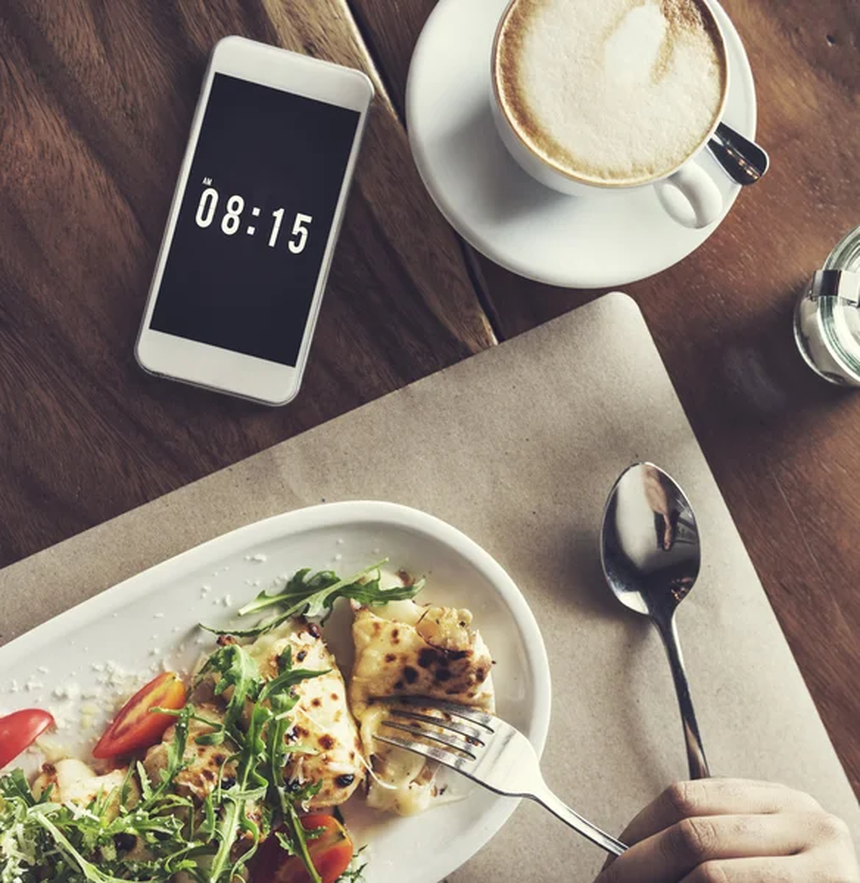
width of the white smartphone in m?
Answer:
Maybe 0.07 m.
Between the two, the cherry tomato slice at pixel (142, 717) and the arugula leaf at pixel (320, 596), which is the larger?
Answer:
The arugula leaf.
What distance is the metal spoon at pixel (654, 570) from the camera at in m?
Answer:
That's 0.58 m.
